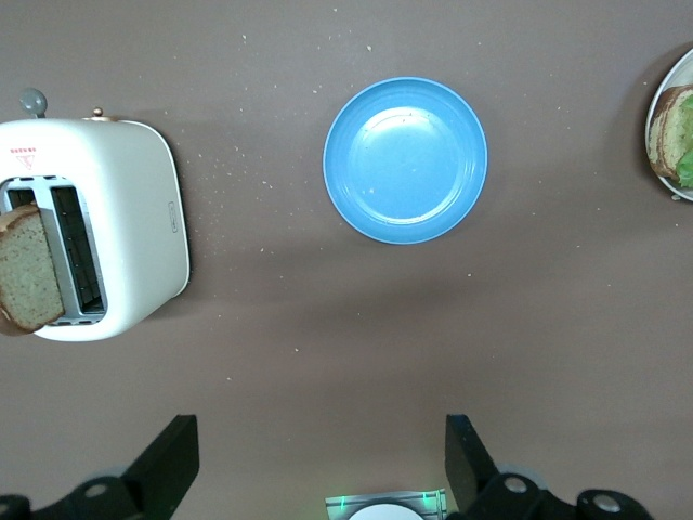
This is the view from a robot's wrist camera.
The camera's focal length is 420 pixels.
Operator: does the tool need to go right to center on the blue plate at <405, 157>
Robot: yes
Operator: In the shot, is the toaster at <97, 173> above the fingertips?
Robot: yes
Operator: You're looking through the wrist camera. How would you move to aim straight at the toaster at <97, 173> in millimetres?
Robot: left: 226 mm, up: 127 mm
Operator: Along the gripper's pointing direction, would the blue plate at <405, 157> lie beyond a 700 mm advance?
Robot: no
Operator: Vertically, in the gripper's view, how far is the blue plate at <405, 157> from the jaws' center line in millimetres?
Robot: up: 163 mm
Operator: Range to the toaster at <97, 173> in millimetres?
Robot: roughly 390 mm
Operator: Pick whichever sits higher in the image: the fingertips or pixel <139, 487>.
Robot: the fingertips
